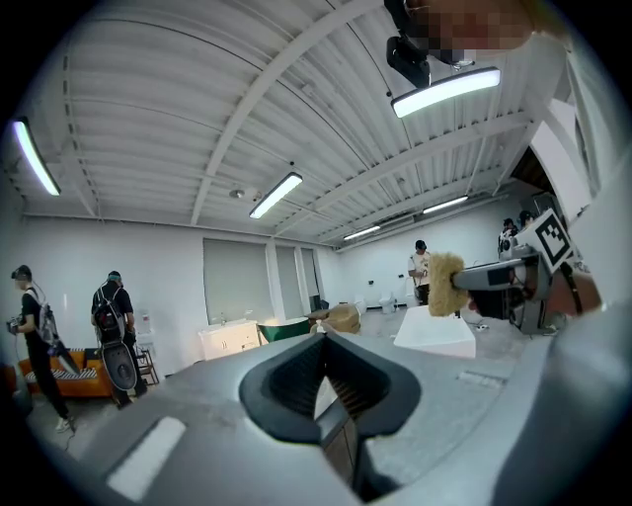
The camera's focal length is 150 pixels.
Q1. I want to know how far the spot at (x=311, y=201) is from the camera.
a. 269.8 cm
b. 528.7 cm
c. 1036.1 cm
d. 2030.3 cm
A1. a

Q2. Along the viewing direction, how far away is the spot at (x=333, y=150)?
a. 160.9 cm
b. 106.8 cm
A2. a

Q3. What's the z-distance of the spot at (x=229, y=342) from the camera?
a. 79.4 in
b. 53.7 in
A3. a

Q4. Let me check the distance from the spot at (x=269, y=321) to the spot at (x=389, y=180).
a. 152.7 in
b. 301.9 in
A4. a

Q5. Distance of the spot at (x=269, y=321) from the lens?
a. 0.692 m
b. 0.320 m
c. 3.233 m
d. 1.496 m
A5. c

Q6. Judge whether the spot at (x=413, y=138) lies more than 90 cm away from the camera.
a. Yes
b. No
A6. a

